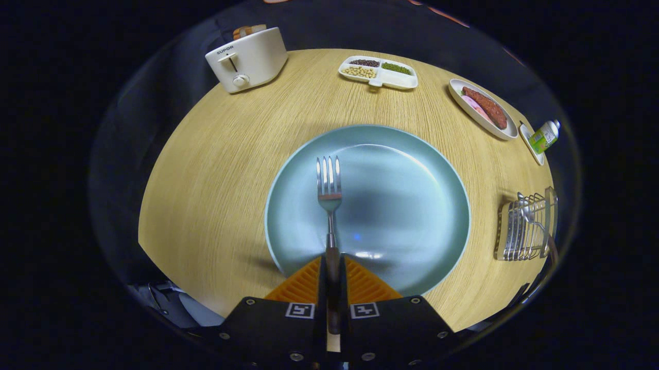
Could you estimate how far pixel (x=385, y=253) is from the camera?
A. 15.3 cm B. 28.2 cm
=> A
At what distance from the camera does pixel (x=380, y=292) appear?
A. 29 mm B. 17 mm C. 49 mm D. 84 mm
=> D
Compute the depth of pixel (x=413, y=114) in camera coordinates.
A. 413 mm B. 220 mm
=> B
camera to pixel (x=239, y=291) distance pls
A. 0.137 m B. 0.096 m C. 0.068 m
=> A
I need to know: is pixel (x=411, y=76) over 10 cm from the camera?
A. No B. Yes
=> B
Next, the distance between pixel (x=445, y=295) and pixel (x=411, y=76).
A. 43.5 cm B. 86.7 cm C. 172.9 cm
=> A
